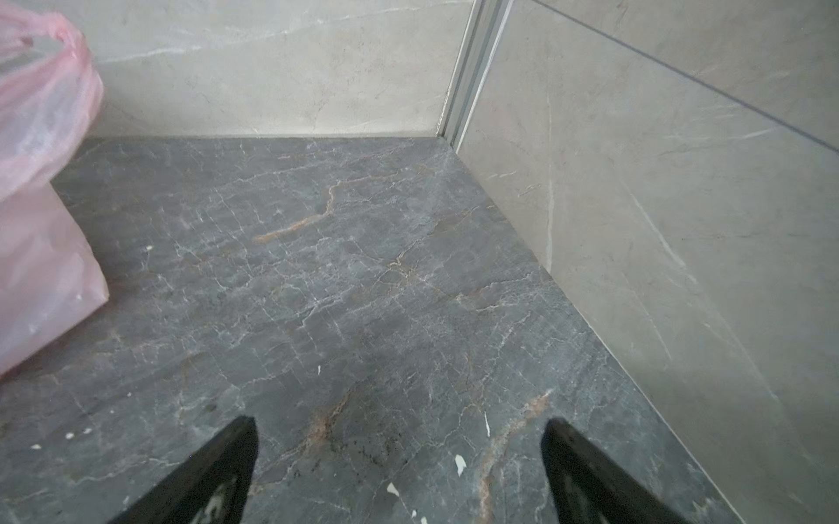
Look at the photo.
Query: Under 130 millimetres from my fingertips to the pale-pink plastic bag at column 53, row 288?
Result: no
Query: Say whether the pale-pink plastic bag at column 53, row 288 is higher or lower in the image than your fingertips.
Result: higher
